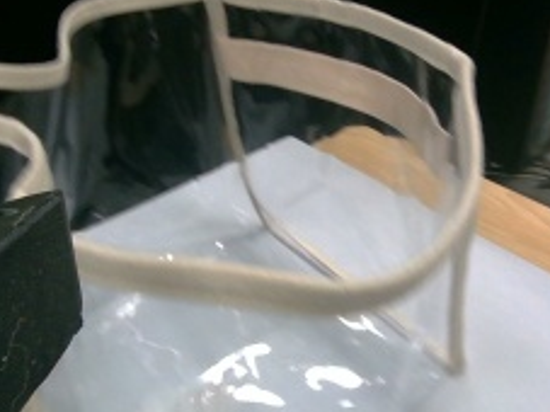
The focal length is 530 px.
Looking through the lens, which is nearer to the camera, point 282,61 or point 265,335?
point 282,61

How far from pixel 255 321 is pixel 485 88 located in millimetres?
1250

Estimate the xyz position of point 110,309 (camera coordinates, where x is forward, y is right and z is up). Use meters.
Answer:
(0.399, -0.123, -0.077)

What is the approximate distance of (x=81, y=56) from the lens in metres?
0.341

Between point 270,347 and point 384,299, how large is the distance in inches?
9.78

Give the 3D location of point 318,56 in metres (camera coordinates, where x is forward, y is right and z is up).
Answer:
(0.313, 0.026, 0.088)

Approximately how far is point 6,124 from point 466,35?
128.8 cm

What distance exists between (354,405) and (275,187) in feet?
0.801

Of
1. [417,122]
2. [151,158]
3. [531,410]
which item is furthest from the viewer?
[151,158]

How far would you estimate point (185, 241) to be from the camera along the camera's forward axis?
17.95 inches

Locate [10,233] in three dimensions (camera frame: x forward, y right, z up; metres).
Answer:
(0.072, -0.036, -0.004)

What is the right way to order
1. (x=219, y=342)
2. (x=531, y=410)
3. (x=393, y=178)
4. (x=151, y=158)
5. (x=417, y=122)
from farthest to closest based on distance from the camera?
(x=393, y=178), (x=151, y=158), (x=219, y=342), (x=531, y=410), (x=417, y=122)

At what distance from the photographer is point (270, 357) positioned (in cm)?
34.8

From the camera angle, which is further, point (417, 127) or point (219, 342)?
point (219, 342)

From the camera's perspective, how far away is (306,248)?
422 mm

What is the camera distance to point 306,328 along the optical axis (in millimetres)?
365

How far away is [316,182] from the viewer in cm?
50.8

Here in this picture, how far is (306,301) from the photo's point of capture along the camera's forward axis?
117mm

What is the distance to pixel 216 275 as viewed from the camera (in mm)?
119

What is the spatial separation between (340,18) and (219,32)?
9.4cm

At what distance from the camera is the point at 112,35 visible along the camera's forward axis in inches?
13.76

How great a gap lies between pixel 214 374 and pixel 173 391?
2.8cm

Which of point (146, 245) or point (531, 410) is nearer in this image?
point (531, 410)
